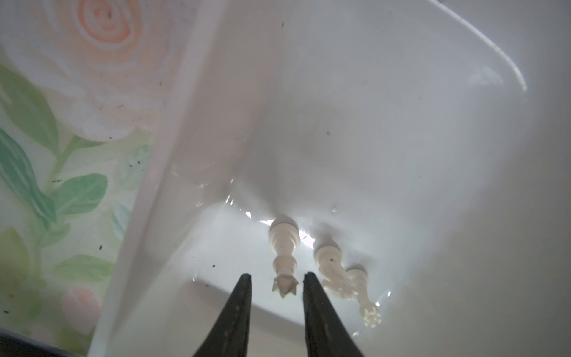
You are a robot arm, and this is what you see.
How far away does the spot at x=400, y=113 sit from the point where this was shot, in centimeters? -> 11.0
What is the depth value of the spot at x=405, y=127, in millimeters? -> 112
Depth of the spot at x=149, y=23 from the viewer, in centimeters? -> 10.3
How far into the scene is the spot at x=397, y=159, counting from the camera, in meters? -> 0.116
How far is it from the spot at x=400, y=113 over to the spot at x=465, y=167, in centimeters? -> 5.1
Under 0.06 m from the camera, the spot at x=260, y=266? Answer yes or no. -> no
